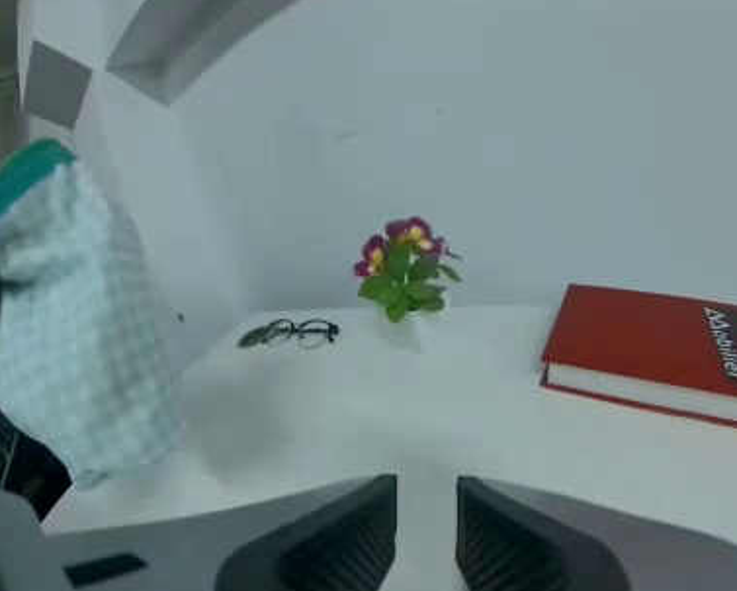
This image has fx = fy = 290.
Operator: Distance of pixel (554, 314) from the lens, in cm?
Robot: 34.4 cm.
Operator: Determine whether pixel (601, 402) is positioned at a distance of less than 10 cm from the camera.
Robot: No.
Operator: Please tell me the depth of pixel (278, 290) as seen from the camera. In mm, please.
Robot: 822 mm.
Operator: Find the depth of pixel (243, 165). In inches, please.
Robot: 27.1 in.
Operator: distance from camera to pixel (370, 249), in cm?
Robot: 33.1 cm.
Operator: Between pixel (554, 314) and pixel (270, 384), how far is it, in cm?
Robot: 39.4 cm.
